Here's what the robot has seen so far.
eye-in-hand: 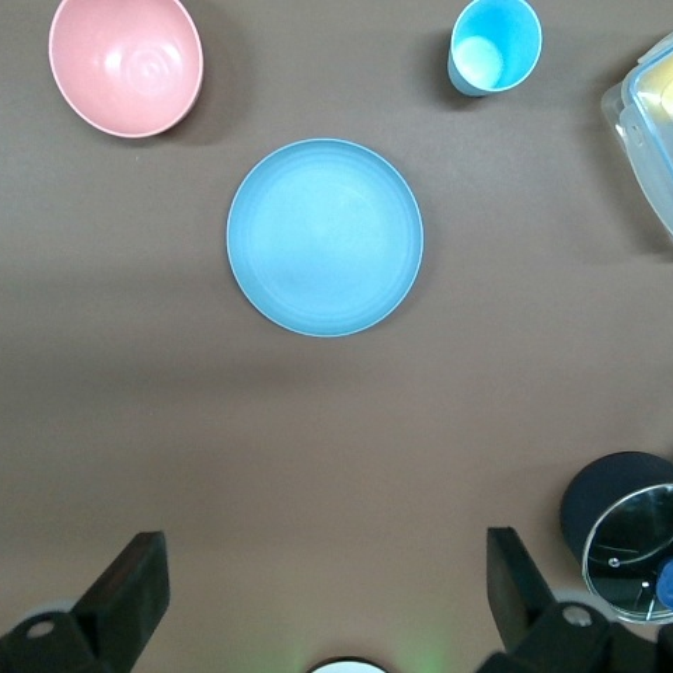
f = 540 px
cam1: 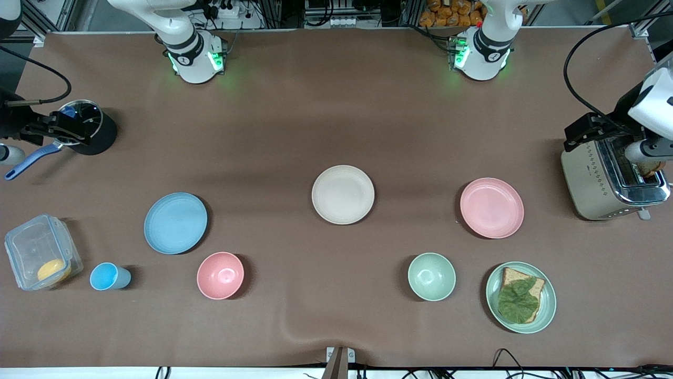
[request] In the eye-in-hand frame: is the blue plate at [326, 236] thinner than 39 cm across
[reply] Yes
